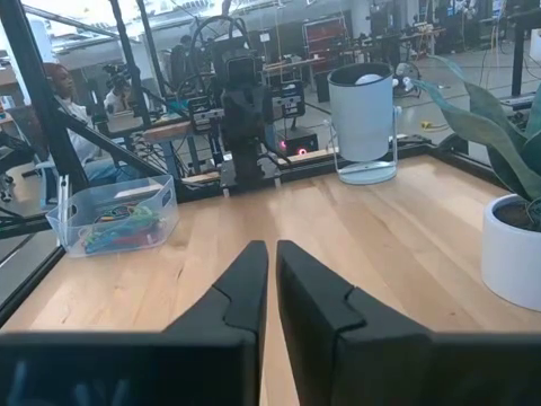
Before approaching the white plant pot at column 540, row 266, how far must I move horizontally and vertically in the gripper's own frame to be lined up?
right 23.9 centimeters, down 10.0 centimeters
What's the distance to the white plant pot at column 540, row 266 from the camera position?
29.9 centimeters
